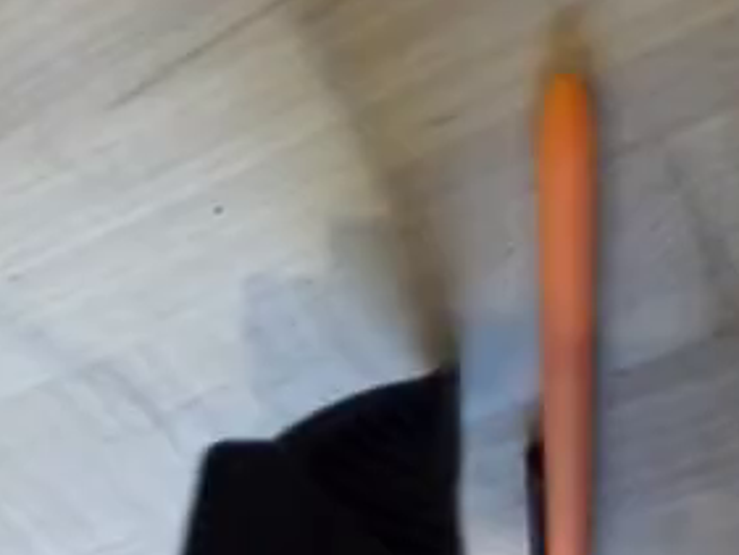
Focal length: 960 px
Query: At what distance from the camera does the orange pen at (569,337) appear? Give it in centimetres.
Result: 19.0 cm
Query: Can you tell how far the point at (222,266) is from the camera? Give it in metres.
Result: 0.197 m
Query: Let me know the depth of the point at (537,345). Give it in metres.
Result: 0.198 m
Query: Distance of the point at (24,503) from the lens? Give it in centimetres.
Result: 22.7 cm
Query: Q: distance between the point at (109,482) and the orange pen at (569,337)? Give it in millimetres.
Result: 111 mm
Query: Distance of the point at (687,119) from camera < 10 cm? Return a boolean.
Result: false
